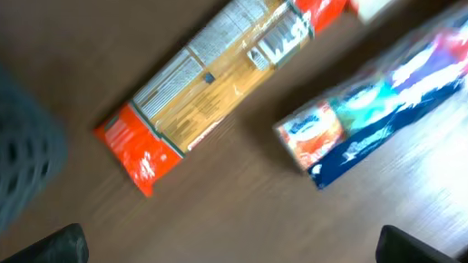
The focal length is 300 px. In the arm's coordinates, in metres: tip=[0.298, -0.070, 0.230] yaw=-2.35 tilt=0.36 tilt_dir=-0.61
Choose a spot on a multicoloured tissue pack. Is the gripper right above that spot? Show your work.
Multicoloured tissue pack: pixel (435, 64)
Where the gripper would land: (246, 147)
Error right in the image ≈ 0.160 m
Error up in the image ≈ 0.081 m
Image right, in the arm's axes = (cos(yaw), sin(yaw)) = (cos(-2.35), sin(-2.35)) = (-0.703, -0.711)
Image up, in the arm's axes = (-sin(yaw), cos(yaw)) = (0.711, -0.703)
Move = error right · image right + error up · image up = 0.160 · (-0.703, -0.711) + 0.081 · (0.711, -0.703) = (-0.055, -0.171) m
Target = tip + move = (0.298, -0.070) + (-0.055, -0.171) = (0.243, -0.241) m
Length of the move = √((-0.055)² + (-0.171)²) = 0.180 m
Lined up (within 0.02 m)? 0.180 ≥ 0.02, so no
